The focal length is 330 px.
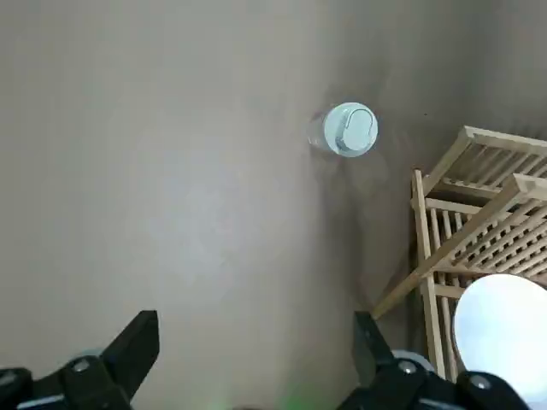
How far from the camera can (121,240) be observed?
0.637 m

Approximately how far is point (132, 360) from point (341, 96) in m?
0.561

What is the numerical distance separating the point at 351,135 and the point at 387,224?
0.334 metres

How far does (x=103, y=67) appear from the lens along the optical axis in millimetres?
571

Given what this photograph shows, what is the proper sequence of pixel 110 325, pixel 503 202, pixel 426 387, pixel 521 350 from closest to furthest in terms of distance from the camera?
pixel 426 387 → pixel 503 202 → pixel 521 350 → pixel 110 325

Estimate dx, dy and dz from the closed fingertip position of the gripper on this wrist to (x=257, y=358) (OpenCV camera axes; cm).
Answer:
(-2.8, 26.0, 53.3)

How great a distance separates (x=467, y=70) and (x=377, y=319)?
0.497 m

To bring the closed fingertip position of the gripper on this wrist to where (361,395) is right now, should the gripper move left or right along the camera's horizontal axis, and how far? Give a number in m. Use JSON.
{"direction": "right", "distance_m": 0.029}

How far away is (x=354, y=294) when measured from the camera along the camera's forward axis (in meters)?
0.664

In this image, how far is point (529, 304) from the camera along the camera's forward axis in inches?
19.28

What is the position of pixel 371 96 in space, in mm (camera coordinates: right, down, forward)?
(171, -201, 588)

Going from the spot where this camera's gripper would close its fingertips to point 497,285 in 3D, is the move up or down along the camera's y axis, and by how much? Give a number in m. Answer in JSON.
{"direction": "down", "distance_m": 0.063}

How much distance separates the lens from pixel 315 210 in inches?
24.75

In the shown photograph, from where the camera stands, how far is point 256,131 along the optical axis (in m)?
0.597

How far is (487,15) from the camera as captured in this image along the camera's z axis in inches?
22.23

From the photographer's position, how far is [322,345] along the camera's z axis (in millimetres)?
685

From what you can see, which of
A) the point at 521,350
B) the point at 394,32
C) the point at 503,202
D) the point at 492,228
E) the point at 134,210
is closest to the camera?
the point at 503,202

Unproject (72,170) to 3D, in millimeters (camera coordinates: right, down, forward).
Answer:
(-375, -73, 608)

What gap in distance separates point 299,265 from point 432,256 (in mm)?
253

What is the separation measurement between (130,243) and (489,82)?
725 mm

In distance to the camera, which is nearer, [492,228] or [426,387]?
[426,387]

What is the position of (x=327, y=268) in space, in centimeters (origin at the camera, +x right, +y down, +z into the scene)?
(10.4, 11.6, 65.3)

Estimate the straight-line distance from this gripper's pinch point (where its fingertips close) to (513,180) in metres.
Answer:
0.330

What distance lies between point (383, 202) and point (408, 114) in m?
0.164

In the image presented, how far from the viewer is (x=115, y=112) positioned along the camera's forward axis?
58.7 cm

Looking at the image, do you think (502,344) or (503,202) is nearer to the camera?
(503,202)

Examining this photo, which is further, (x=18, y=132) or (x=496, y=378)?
(x=18, y=132)
